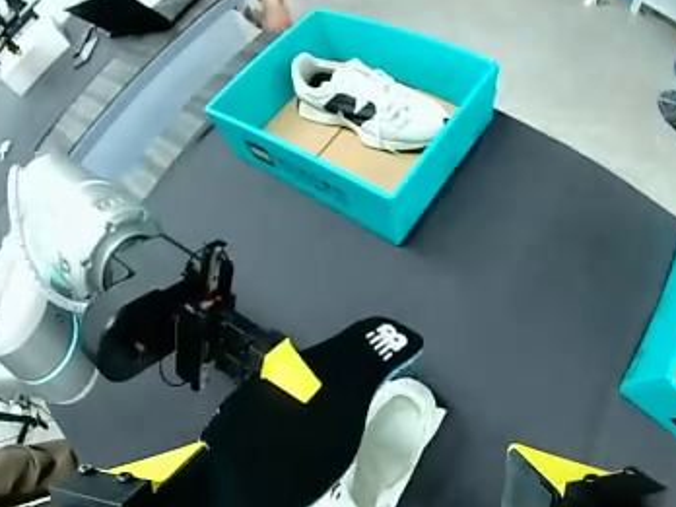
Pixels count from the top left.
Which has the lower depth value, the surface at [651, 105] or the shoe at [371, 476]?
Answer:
shoe at [371, 476]
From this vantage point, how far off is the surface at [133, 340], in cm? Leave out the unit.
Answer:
24.5
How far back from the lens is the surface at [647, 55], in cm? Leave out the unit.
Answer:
163.0
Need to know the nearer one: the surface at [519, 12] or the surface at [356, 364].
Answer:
surface at [356, 364]
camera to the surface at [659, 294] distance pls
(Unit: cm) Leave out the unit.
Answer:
48.7
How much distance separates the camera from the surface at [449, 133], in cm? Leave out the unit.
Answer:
52.4
